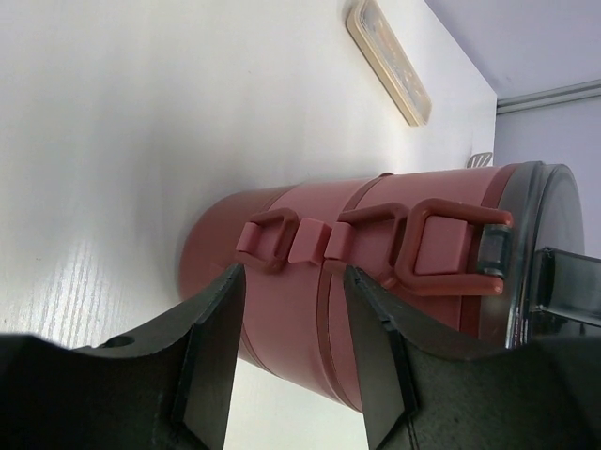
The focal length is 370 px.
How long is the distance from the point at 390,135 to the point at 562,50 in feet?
1.51

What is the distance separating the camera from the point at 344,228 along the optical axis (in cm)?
16.6

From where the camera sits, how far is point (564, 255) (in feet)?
0.43

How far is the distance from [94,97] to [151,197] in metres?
0.08

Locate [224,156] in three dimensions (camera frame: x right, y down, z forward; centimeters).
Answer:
(-6.9, -6.5, 32.7)

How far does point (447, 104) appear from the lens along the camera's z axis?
0.66 m

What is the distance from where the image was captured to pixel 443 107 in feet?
2.13

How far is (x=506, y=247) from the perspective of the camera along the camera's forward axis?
0.12 meters

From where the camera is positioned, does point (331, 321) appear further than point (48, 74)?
No

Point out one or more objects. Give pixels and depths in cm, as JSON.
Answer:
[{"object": "translucent oblong case", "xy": [390, 62], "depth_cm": 48.5}, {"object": "side clasps", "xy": [441, 247], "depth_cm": 13.4}]

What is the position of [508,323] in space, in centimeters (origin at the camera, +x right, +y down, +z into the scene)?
(6.8, 3.2, 12.0)

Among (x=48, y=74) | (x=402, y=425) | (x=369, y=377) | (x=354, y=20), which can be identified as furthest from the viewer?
(x=354, y=20)

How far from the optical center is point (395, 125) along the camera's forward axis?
53.4 cm

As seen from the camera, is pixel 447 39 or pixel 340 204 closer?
pixel 340 204

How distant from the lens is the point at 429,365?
0.188 ft

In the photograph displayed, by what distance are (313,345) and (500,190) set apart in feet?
0.36

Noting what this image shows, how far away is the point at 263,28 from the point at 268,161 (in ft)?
0.43

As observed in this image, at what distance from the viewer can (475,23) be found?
2.116 ft
